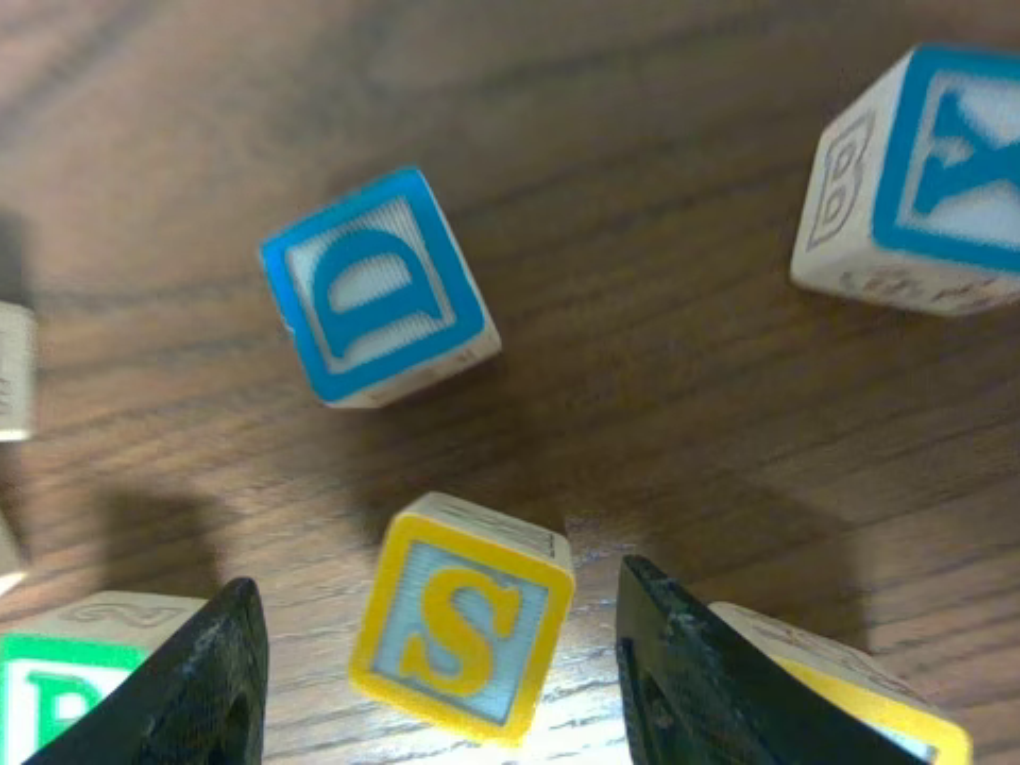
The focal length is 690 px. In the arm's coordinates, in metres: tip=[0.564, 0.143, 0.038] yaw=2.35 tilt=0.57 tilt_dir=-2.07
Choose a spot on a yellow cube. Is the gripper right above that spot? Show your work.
Yellow cube: at (474, 585)
Going straight down, the gripper lands at: (435, 612)
Offset right in the image ≈ 0.006 m
Offset up in the image ≈ 0.004 m
Image right, in the arm's axes = (cos(yaw), sin(yaw)) = (cos(2.35), sin(2.35)) = (-0.703, 0.711)
Image up, in the arm's axes = (-sin(yaw), cos(yaw)) = (-0.711, -0.703)
Move = offset right * image right + offset up * image up = 0.006 * (-0.703, 0.711) + 0.004 * (-0.711, -0.703) = (-0.007, 0.001) m
New position = tip + move = (0.564, 0.143) + (-0.007, 0.001) = (0.557, 0.144) m
Distance to move = sqrt((-0.007)^2 + 0.001^2) = 0.007 m
Lined up (within 0.02 m)? 0.007 < 0.02, so yes
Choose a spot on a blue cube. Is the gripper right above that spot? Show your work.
Blue cube: at (370, 277)
Going straight down, the gripper lands at: (435, 612)
Offset right in the image ≈ -0.010 m
Offset up in the image ≈ 0.052 m
Image right, in the arm's axes = (cos(yaw), sin(yaw)) = (cos(2.35), sin(2.35)) = (-0.703, 0.711)
Image up, in the arm's axes = (-sin(yaw), cos(yaw)) = (-0.711, -0.703)
Move = offset right * image right + offset up * image up = -0.010 * (-0.703, 0.711) + 0.052 * (-0.711, -0.703) = (-0.030, -0.044) m
New position = tip + move = (0.564, 0.143) + (-0.030, -0.044) = (0.534, 0.099) m
Distance to move = sqrt((-0.030)^2 + (-0.044)^2) = 0.053 m
Lined up (within 0.02 m)? 0.053 >= 0.02, so no
